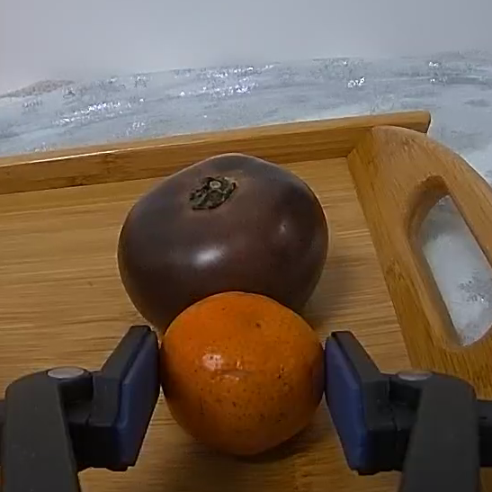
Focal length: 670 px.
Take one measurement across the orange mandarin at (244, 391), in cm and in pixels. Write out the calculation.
Real size ≈ 3.6 cm
Opposite edges: (236, 291), (250, 456)
Size in pixels = √((250 − 236)² + (456 − 291)²) = 166 px
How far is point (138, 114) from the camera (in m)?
0.463
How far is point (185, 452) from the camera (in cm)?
17.0
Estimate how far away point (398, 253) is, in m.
0.233
